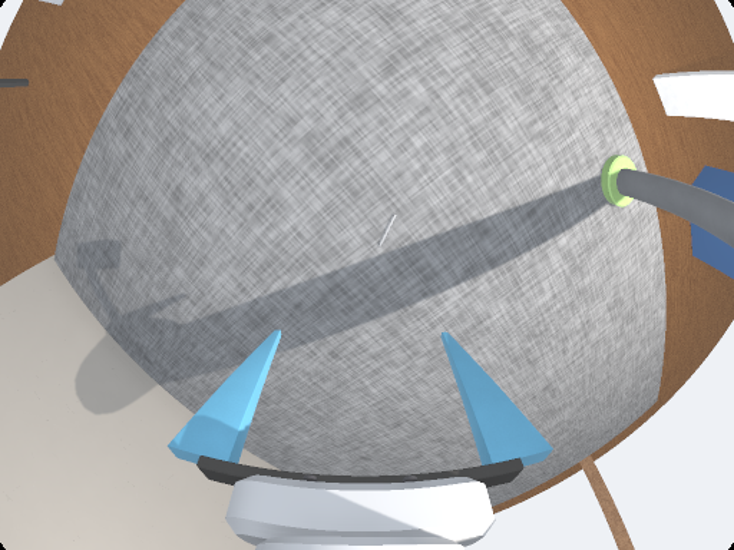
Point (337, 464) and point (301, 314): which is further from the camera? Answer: point (337, 464)
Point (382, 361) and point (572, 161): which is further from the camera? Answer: point (382, 361)
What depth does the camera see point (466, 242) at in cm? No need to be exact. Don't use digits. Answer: thirty-nine centimetres
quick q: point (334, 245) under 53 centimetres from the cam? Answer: yes
